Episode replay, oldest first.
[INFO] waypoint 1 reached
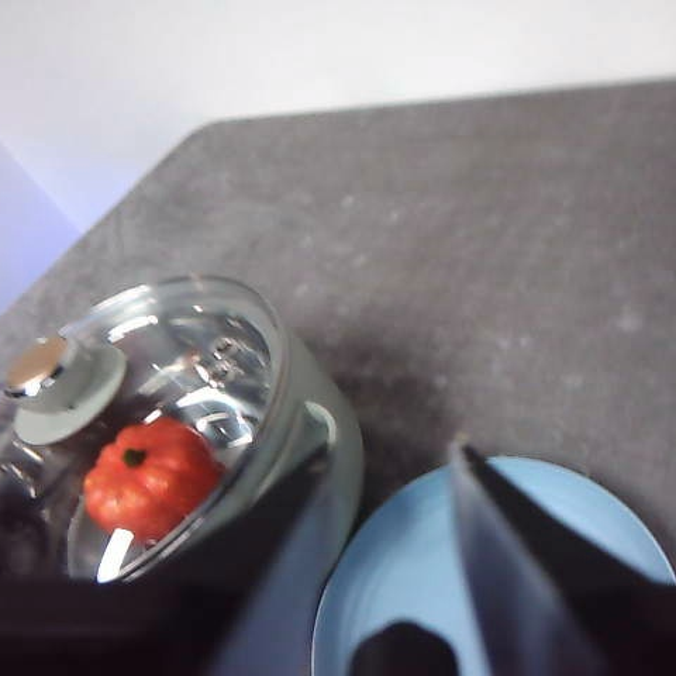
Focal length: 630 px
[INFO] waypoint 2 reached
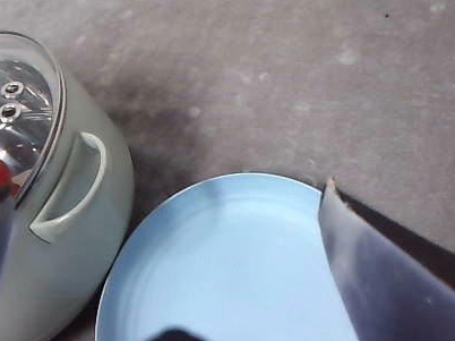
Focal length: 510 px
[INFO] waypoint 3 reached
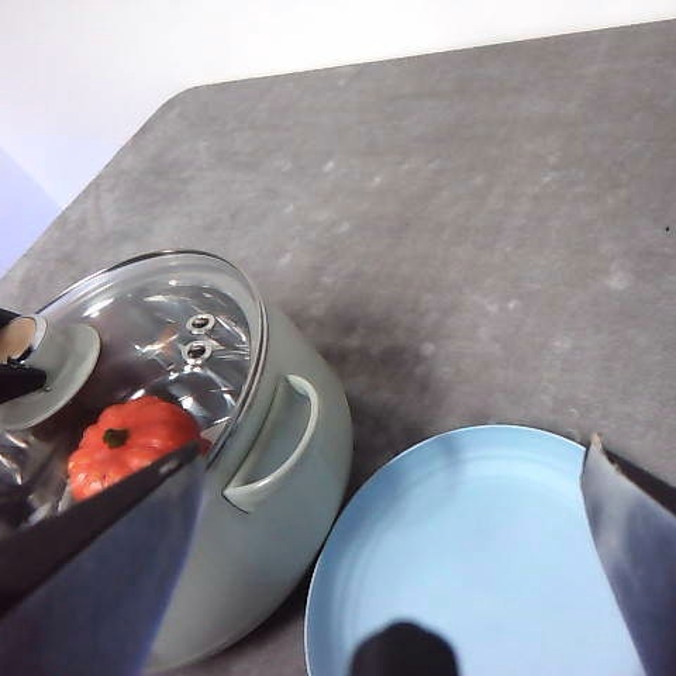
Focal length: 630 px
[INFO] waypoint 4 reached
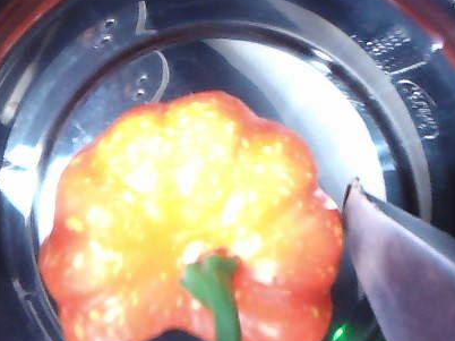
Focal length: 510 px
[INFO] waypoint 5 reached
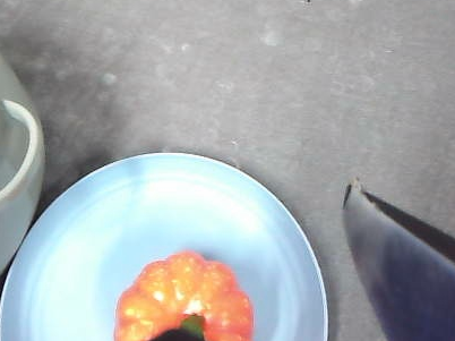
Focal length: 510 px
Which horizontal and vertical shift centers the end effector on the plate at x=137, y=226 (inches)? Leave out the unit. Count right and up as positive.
-0.8, -5.6
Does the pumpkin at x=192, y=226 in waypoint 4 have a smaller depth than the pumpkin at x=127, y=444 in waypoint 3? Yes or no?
yes
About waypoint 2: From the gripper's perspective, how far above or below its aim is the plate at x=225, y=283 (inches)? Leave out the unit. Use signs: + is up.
-7.2
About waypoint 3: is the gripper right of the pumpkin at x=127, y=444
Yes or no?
yes
